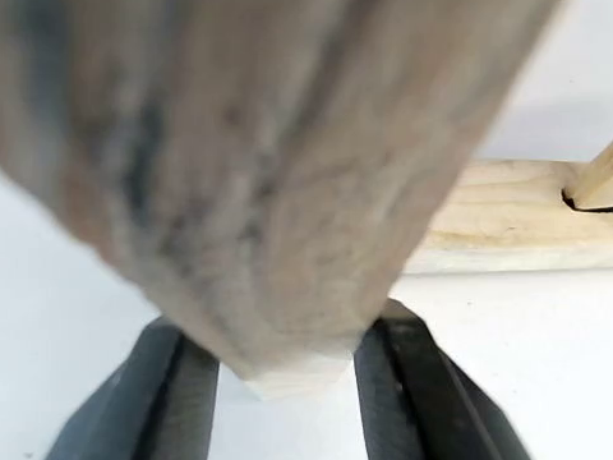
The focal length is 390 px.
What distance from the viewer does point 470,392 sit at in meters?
0.059

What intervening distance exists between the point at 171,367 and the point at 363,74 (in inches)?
1.98

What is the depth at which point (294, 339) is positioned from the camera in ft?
0.234

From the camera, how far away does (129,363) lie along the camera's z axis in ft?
0.208

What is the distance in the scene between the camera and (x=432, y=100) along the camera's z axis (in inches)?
2.00

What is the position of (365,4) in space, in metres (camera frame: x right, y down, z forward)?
(0.006, -0.024, 0.043)

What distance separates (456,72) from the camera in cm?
5.0

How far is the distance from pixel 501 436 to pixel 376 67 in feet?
0.178

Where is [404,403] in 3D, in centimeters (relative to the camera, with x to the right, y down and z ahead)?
(1.6, 2.8, 6.1)

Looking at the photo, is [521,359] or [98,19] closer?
[98,19]

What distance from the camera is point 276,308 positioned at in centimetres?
6.6

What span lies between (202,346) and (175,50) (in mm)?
48

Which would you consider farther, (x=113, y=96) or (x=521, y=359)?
(x=521, y=359)

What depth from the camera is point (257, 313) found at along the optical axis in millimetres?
66

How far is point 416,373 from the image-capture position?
61 mm

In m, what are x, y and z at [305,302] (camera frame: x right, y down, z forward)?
(0.000, 0.013, 0.066)

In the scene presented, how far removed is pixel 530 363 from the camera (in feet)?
0.471

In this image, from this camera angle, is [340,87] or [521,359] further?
[521,359]
